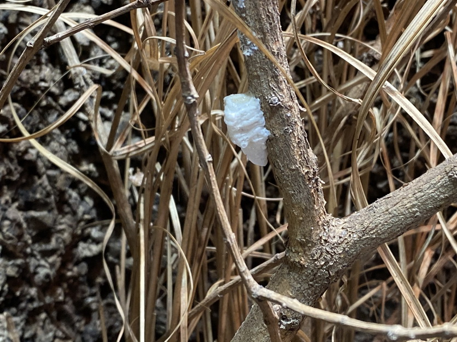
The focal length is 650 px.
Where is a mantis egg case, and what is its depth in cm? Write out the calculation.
Pixel: (247, 126)
Endpoints: (234, 94), (261, 165)
Size in pixels = √((261 - 234)² + (165 - 94)²) = 76 px
True size ≈ 2.5 cm
Depth = focal length · true size / size in pixels = 650 · 2.5 / 76 = 21.4 cm
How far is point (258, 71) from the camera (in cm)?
20.7
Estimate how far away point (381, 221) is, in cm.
22.3
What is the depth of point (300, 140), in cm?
21.6
